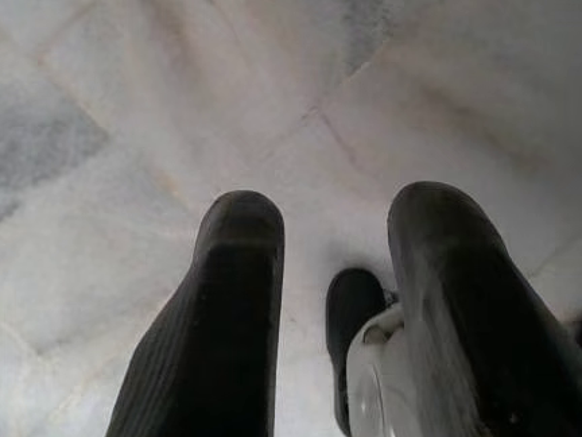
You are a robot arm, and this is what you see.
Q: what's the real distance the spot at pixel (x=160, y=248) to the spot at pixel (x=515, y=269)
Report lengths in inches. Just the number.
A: 24
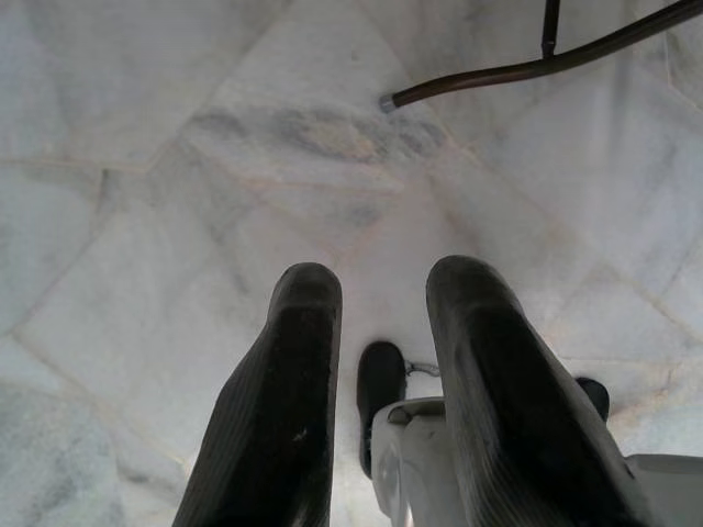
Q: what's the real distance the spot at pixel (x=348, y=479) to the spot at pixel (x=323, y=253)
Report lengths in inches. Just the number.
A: 13
